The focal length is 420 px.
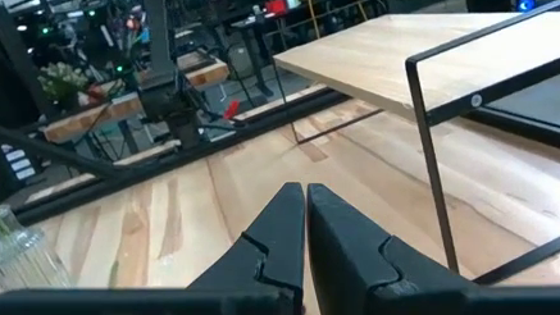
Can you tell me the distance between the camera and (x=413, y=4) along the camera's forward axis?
14.129 ft

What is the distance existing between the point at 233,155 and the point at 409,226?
379 mm

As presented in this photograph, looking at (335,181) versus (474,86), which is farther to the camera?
(335,181)

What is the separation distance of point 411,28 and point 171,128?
0.452 meters

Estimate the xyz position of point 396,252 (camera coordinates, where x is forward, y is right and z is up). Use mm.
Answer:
(69, 19, -16)

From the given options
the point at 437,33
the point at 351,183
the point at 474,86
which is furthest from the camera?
the point at 351,183

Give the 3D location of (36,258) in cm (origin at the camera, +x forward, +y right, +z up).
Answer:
(41.6, -24.3, -10.0)

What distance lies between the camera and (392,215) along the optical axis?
41.9 cm

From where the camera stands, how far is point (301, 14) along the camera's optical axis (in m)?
3.846

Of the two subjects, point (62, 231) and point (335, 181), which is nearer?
point (335, 181)

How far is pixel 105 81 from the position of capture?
6.413ft

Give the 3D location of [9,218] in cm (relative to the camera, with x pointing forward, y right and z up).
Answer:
(40.9, -26.7, -6.0)

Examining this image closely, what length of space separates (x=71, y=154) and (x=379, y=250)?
74.4 centimetres

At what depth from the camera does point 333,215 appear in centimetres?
8.5

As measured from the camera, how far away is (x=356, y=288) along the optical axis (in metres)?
0.065

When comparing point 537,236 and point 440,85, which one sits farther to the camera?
point 537,236

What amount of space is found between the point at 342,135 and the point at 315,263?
563 millimetres

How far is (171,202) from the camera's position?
613mm

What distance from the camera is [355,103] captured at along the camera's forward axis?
2.483ft

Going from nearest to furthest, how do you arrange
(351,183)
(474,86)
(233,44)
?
(474,86)
(351,183)
(233,44)

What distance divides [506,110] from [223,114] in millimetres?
499

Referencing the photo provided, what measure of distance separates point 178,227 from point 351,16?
3935 mm

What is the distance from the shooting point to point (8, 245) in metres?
0.401
